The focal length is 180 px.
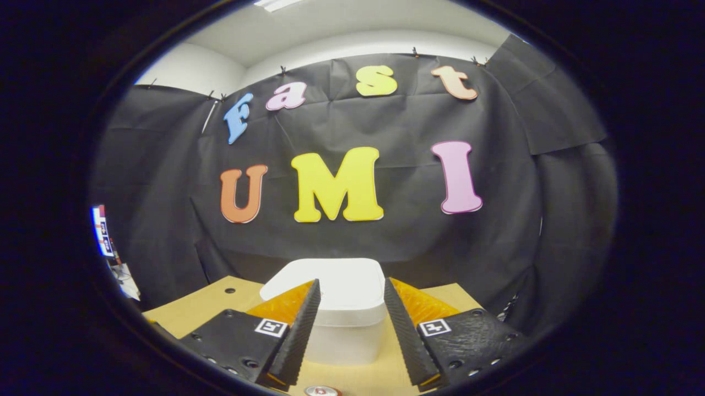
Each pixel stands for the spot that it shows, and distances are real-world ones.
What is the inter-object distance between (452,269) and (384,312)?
532 millimetres

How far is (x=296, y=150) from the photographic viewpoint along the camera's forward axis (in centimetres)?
69.3

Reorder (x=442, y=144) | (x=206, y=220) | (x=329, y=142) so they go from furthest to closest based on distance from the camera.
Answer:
(x=206, y=220) → (x=329, y=142) → (x=442, y=144)

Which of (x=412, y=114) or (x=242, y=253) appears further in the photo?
(x=242, y=253)

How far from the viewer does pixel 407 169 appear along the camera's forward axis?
0.616 metres

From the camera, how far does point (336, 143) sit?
66.4 cm

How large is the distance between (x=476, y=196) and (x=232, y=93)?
1595mm

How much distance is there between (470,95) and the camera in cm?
50.9

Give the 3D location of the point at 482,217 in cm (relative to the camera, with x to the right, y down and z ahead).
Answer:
(48.4, 6.0, 53.9)

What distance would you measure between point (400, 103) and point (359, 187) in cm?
45.8

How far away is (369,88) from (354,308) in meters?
0.877

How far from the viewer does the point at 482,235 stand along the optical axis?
54.6 centimetres

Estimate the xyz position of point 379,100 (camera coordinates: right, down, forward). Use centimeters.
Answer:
(10.9, -50.4, 63.8)

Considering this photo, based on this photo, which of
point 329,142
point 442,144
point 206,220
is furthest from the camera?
point 206,220

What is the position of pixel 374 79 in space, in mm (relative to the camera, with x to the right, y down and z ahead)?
(96, -668, 633)

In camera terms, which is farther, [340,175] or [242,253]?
[242,253]

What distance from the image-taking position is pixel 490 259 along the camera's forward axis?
538mm

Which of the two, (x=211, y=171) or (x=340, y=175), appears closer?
(x=340, y=175)

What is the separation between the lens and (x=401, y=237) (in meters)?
0.611

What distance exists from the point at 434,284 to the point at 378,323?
0.540 meters

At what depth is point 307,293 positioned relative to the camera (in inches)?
4.43

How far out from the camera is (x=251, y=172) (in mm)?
728

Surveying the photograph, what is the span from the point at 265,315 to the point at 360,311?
168mm
